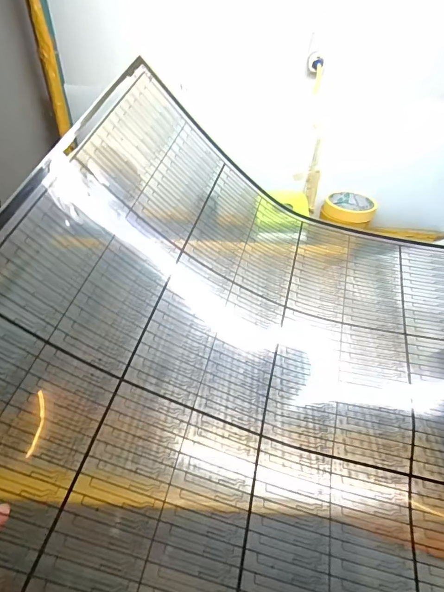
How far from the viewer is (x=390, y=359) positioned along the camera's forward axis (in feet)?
1.123

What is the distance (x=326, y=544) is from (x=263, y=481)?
58mm

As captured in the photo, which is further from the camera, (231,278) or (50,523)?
(231,278)

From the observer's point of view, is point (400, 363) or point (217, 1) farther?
point (217, 1)

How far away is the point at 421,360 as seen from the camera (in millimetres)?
341

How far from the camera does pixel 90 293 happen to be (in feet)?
0.931

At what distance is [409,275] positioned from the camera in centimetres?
42.0

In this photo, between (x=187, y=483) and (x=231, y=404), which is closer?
(x=187, y=483)

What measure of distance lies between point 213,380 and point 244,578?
0.444 feet

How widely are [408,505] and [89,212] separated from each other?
1.116ft

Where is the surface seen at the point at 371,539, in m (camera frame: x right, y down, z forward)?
(0.109, 0.177, 0.264)

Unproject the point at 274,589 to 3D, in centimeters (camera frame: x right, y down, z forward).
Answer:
(3.4, 18.9, 23.3)

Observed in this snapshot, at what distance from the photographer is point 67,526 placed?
0.222 meters

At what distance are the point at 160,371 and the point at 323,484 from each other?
0.511ft

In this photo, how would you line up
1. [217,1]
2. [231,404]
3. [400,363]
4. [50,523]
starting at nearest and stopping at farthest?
[50,523] < [231,404] < [400,363] < [217,1]

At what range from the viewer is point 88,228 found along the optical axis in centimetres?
29.1

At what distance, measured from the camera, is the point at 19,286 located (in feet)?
0.814

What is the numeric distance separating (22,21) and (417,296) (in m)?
0.794

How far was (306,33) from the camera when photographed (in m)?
0.719

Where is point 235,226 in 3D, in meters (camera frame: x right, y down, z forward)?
(0.015, -0.078, 0.405)

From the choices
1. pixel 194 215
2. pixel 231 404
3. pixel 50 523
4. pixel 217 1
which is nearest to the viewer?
pixel 50 523

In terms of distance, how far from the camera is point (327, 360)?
0.349 m
